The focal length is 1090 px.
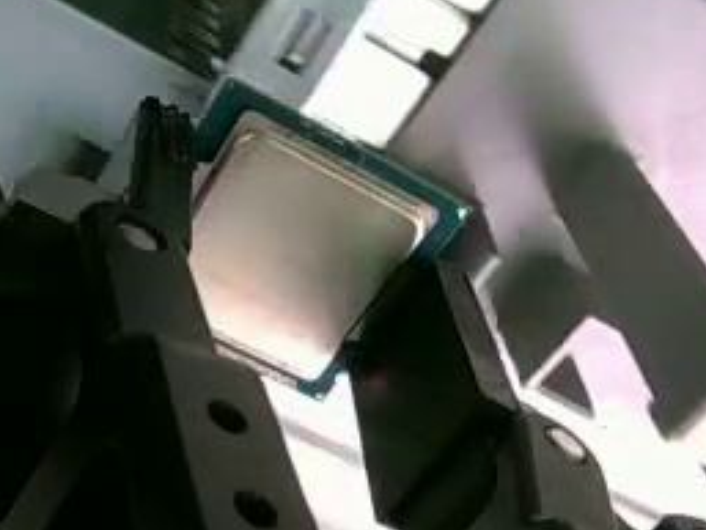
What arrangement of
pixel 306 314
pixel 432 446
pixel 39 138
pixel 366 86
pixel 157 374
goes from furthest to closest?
1. pixel 366 86
2. pixel 39 138
3. pixel 306 314
4. pixel 432 446
5. pixel 157 374

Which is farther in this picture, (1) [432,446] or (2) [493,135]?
(2) [493,135]

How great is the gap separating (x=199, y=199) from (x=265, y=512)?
6.9 centimetres

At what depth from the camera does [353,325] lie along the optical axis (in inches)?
6.19

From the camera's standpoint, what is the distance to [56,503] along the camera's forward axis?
0.093 meters

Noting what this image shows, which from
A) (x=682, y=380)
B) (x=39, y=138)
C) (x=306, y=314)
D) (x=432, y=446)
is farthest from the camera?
(x=682, y=380)

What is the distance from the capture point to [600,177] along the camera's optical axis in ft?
1.290

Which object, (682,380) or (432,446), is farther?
(682,380)

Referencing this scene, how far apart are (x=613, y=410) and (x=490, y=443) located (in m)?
0.345

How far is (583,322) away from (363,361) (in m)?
0.241

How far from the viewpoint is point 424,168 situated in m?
0.396

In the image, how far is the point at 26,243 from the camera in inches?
4.39

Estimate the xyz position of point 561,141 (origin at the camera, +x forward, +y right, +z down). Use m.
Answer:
(0.395, 0.072, -0.043)

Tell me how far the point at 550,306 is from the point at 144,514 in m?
0.337

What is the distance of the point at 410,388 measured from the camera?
145mm

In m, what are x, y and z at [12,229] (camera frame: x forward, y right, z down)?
(0.112, -0.036, -0.004)

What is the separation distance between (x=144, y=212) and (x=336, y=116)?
27.5 centimetres

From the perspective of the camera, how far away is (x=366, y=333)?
0.520ft

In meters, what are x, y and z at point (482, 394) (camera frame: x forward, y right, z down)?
(0.131, 0.015, 0.015)

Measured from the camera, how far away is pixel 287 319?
0.510 feet

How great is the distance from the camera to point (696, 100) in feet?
1.284

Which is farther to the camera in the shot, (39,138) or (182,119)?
(39,138)
